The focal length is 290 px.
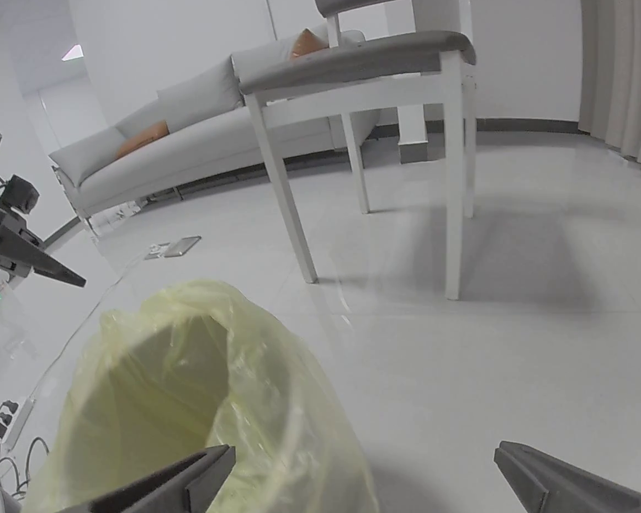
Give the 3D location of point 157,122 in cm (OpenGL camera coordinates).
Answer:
(-134.2, 111.7, -214.8)

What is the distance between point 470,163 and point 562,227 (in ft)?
1.031

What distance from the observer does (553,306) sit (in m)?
0.423

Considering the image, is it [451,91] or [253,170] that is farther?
[253,170]

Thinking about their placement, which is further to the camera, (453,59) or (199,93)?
(199,93)

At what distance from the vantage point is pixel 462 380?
0.365m

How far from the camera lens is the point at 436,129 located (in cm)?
182.3

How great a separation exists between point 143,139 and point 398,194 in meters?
2.075

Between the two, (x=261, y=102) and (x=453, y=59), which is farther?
(x=261, y=102)

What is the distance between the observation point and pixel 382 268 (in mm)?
660

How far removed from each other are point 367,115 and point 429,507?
1.554 m

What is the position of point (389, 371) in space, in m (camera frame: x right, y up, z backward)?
(0.108, -0.181, -0.419)

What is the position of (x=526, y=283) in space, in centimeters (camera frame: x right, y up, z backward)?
(42.0, -4.1, -49.3)

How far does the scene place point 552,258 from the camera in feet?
1.744

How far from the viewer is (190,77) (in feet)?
6.000

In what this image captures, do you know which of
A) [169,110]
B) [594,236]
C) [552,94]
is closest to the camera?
[594,236]

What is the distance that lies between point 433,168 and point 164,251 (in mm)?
1212

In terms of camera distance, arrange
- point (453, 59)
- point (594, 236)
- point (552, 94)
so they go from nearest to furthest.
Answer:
point (453, 59)
point (594, 236)
point (552, 94)

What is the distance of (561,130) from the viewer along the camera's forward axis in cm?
151.7

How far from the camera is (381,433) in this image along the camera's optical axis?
33.5 centimetres

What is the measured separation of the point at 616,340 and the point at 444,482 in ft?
1.288

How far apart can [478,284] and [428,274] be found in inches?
4.34

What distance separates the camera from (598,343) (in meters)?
0.327
